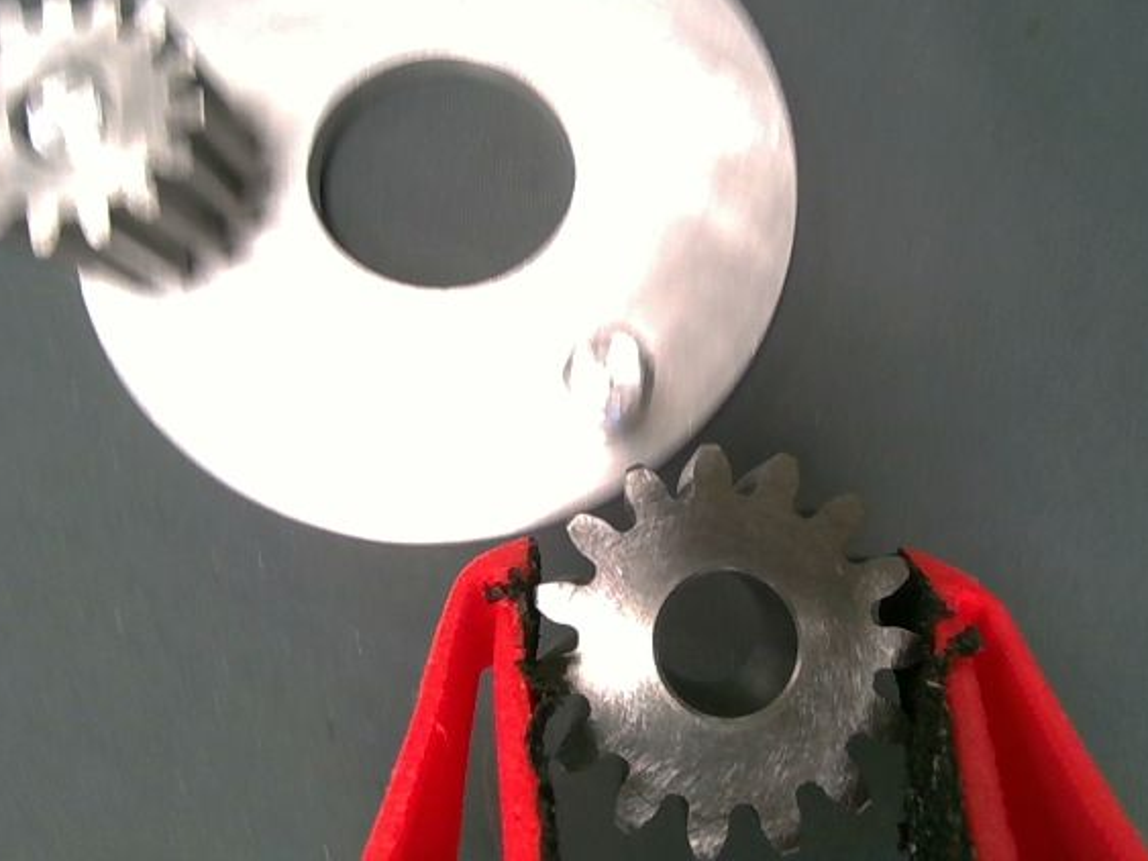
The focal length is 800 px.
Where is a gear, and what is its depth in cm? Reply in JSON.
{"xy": [712, 760], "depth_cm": 7.7}
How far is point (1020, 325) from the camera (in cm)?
15.9
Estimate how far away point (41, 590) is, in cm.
13.5
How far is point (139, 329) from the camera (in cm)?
14.0
